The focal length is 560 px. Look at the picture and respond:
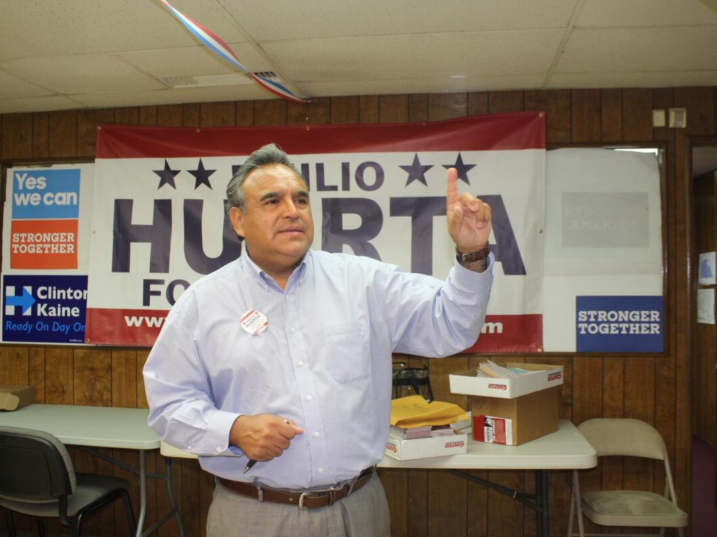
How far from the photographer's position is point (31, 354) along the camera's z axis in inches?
143

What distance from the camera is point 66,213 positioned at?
362 cm

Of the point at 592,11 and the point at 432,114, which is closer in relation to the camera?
the point at 592,11

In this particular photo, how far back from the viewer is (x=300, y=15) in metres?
2.35

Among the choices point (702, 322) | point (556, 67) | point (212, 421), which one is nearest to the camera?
point (212, 421)

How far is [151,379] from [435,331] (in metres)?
0.77

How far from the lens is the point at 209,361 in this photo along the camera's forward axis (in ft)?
5.01

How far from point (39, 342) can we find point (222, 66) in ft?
7.15

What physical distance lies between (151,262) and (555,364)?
251cm

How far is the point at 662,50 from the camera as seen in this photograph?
2.72m

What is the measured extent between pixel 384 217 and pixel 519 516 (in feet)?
6.27

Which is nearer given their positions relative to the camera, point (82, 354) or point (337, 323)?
point (337, 323)

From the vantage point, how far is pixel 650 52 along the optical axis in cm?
274

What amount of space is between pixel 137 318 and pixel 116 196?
784 mm

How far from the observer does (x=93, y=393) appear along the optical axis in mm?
3553

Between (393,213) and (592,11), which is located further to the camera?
(393,213)

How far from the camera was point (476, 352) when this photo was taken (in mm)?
3263

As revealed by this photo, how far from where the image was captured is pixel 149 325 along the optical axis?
346 cm

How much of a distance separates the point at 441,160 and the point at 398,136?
0.30m

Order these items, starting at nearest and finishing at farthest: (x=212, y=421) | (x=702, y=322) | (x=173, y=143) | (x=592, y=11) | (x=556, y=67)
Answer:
1. (x=212, y=421)
2. (x=592, y=11)
3. (x=556, y=67)
4. (x=173, y=143)
5. (x=702, y=322)

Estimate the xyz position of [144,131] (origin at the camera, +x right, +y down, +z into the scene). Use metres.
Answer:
(-1.35, -0.86, 3.51)

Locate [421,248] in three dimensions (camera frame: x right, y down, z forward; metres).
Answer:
(0.37, -0.12, 3.32)

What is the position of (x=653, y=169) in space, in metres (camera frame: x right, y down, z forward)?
(1.70, -0.57, 3.25)
